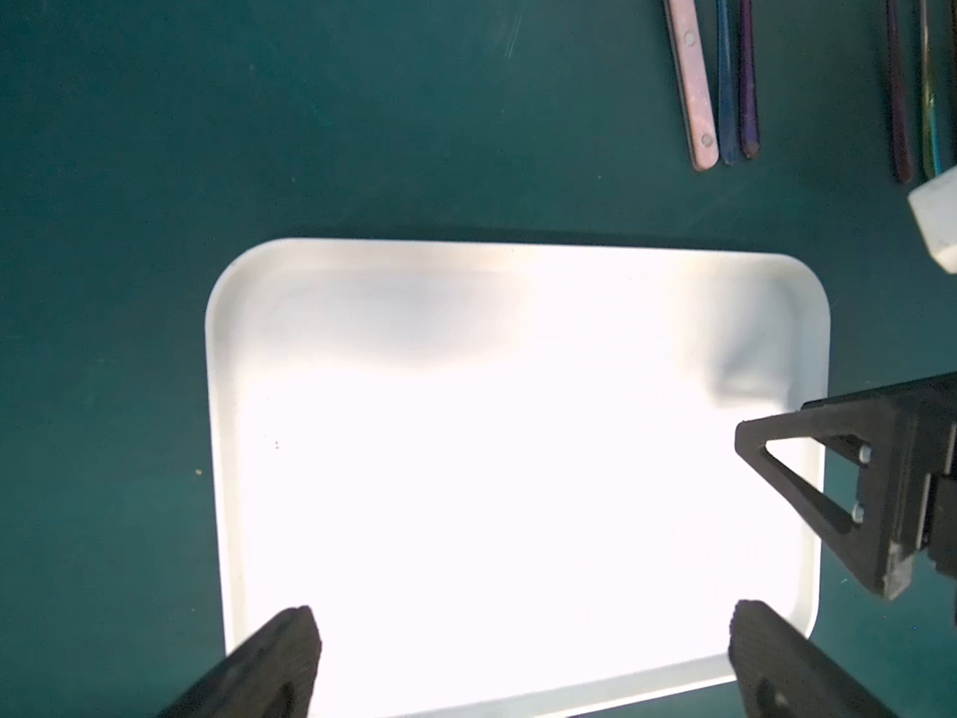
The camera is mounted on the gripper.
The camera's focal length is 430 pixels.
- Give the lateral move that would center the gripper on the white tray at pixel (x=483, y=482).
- 2.1 cm to the left.
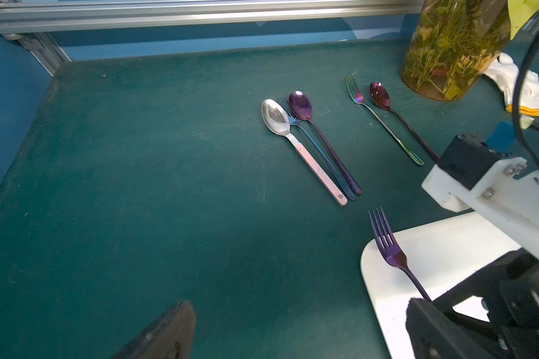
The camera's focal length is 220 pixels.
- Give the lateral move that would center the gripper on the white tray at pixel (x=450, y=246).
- 19.2 cm to the right.
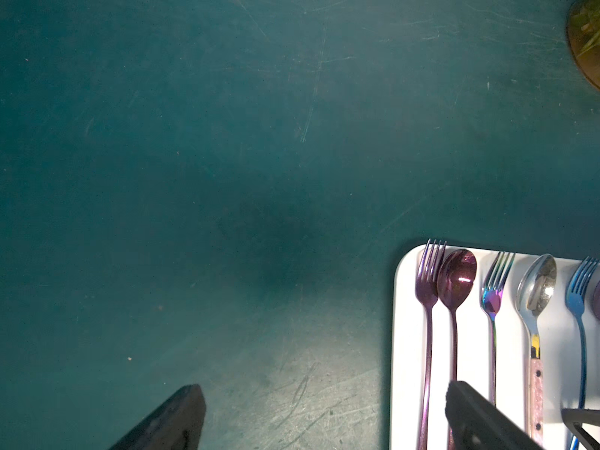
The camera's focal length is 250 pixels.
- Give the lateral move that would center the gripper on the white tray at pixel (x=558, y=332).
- 24.8 cm to the right.
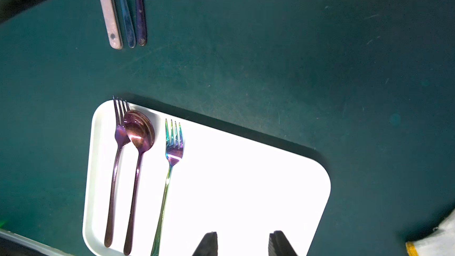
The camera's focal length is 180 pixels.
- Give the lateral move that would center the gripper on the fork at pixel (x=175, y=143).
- 8.8 cm to the left.
